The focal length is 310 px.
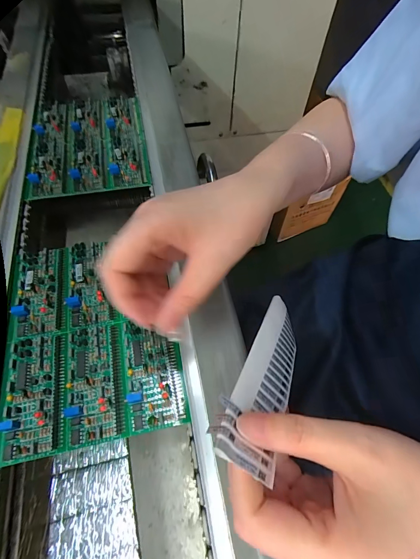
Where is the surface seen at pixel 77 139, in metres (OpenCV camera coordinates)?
(-0.153, -0.161, 0.352)

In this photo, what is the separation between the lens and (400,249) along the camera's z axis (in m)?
0.248

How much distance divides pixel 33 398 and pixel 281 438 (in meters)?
0.171

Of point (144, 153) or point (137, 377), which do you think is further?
point (144, 153)

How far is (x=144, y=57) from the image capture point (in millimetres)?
457

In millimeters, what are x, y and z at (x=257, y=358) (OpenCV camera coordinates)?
(29, 49, 190)

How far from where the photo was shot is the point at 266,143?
75.6 cm

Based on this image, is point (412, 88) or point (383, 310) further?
point (383, 310)

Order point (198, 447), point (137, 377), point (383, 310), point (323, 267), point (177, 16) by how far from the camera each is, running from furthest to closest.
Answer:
point (177, 16)
point (323, 267)
point (383, 310)
point (137, 377)
point (198, 447)

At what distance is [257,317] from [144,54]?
42.6cm

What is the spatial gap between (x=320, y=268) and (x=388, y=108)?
216 millimetres

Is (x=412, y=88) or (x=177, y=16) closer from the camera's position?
(x=412, y=88)

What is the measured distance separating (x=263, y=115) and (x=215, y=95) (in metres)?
0.215

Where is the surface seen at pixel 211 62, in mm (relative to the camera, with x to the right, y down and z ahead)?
(4, -428, 602)

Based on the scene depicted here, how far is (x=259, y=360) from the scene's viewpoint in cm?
18.9

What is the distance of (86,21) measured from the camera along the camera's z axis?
0.717 metres

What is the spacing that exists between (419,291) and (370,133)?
0.135m

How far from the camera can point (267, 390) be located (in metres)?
0.174

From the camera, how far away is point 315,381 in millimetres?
341

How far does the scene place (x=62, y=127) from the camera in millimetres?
359

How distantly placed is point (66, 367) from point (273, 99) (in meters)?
0.778

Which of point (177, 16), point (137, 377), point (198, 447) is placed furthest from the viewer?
point (177, 16)

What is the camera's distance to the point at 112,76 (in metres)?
0.523
